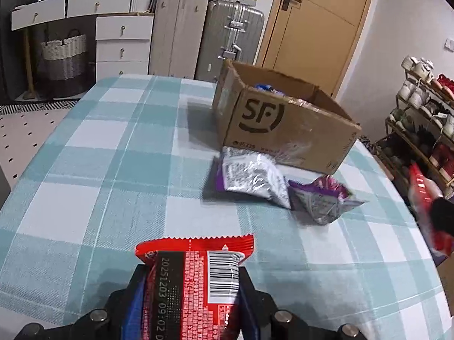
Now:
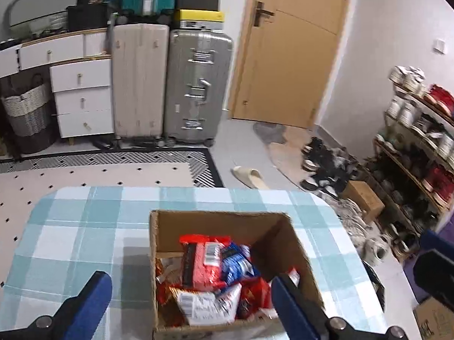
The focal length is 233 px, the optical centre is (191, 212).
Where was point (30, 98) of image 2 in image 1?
[70, 44]
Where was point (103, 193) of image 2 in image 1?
[165, 79]
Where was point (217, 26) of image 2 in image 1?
[251, 3]
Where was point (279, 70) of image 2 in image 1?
[302, 52]
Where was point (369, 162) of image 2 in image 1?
[381, 141]
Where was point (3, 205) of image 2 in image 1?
[31, 134]
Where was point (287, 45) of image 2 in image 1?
[310, 30]
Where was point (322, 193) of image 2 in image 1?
hidden
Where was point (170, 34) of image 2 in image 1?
[209, 3]
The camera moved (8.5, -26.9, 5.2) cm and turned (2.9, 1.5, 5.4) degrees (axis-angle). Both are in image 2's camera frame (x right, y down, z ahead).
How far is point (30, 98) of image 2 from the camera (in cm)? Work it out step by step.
Match in image 1: (70, 44)
Lens distortion: too large to triangulate
Depth by eye: about 107.9 cm
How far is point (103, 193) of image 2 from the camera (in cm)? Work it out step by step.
Match in image 1: (165, 79)
Lens distortion: too large to triangulate
Depth by eye: about 49.5 cm
